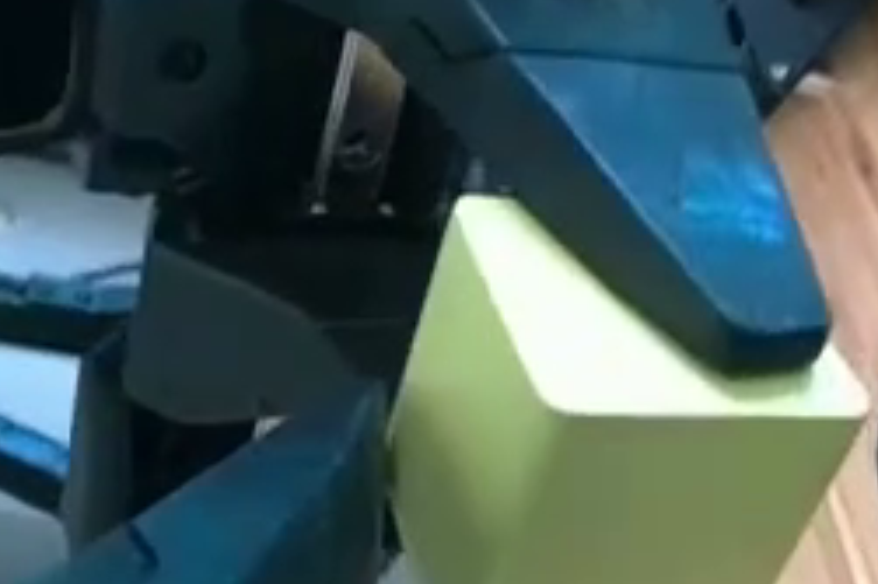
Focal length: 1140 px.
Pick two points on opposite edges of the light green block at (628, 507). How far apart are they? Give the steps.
Physical span ≈ 3.7 cm
Endpoints: (398, 400), (775, 576)
Span in pixels = √((775 − 398)² + (576 − 400)²) = 416 px
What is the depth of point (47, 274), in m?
0.606
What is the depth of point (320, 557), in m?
0.083
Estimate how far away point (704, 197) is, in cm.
10.1
